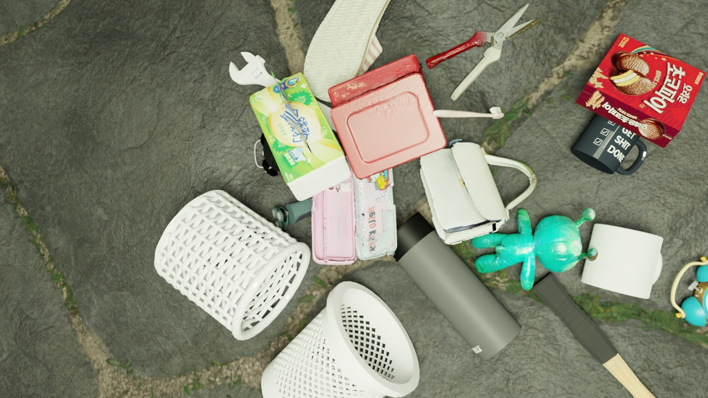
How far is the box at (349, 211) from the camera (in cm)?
85.6
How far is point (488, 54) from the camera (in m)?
0.853
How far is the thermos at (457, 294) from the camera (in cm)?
81.8
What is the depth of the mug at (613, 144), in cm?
77.4
